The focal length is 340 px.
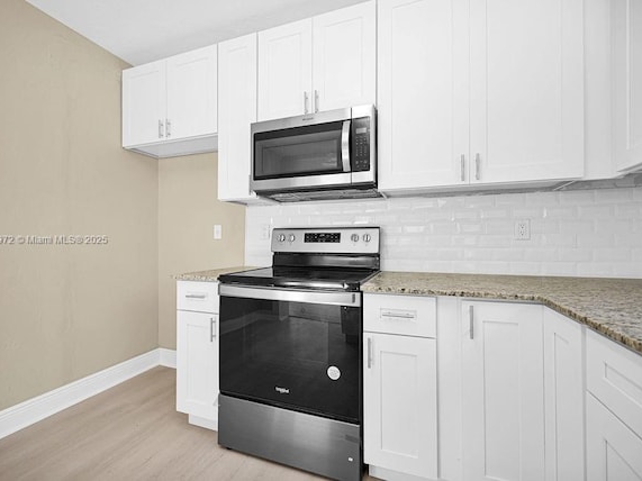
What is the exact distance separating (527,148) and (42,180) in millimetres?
2793

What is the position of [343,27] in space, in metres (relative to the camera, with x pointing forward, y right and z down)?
(1.89, 0.13, -1.19)

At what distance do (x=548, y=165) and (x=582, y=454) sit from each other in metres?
1.17

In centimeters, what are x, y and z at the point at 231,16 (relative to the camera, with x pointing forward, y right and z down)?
(216, -58, -144)

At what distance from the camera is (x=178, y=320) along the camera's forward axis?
2.01 meters

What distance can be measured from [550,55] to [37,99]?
2.88 m

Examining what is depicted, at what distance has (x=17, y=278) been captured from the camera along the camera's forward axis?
2007 mm

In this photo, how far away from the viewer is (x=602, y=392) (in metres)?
0.98

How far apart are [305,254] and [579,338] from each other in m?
1.53

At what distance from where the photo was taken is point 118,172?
265 cm

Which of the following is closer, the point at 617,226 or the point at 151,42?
the point at 617,226

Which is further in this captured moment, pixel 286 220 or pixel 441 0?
pixel 286 220

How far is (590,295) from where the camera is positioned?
1299 mm

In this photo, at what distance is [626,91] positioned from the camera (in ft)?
4.48

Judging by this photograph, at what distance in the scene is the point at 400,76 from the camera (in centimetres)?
179

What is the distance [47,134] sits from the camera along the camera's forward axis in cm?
216

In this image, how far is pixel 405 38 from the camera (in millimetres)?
1771

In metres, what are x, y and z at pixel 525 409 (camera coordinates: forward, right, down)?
(1.33, 0.80, 0.67)

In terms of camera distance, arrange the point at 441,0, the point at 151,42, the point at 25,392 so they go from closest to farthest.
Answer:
the point at 441,0 < the point at 25,392 < the point at 151,42

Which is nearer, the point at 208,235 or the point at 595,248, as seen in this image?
the point at 595,248

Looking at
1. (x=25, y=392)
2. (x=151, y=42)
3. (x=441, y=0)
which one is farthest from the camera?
(x=151, y=42)

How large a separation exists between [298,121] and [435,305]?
4.04ft

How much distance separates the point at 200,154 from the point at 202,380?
5.97 ft
